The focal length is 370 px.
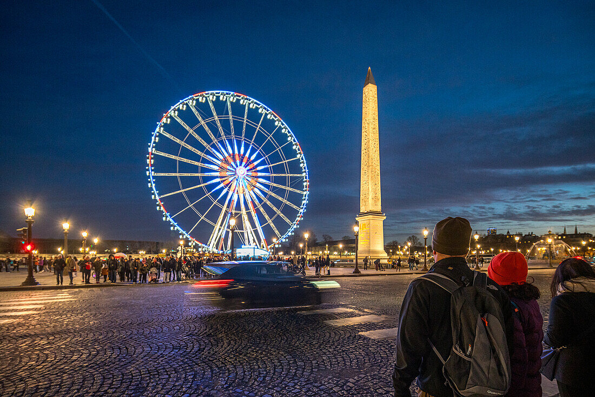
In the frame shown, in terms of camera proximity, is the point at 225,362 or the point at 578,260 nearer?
the point at 578,260

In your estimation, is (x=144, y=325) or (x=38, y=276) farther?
(x=38, y=276)

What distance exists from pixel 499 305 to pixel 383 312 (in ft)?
27.3

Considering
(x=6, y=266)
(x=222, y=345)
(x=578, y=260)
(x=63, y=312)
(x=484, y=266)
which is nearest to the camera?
(x=578, y=260)

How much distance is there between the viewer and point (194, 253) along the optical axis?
63094 mm

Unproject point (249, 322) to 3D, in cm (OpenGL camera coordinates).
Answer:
(-110, -283, -840)

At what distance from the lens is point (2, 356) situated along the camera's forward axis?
19.5 feet

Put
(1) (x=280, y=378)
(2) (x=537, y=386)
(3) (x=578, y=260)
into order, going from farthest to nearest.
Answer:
(1) (x=280, y=378)
(3) (x=578, y=260)
(2) (x=537, y=386)

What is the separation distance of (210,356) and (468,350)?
4812mm

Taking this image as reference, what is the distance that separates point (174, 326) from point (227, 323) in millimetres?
1123

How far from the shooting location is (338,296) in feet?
43.5

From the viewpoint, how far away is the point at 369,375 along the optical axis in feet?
16.4

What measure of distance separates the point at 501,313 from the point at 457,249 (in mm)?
430

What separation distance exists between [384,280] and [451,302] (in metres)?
21.2

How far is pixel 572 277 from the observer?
3.05m

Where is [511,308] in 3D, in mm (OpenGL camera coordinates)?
(1378, -707, -2367)

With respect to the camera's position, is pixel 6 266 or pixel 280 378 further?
pixel 6 266

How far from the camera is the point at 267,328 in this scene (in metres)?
7.77

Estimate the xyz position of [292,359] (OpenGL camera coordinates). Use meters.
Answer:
(-0.08, -2.46, -5.62)

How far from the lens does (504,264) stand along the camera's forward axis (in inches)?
113

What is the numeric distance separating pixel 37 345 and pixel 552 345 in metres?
7.64

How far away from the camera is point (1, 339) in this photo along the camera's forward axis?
22.9ft

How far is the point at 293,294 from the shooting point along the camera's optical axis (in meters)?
10.6
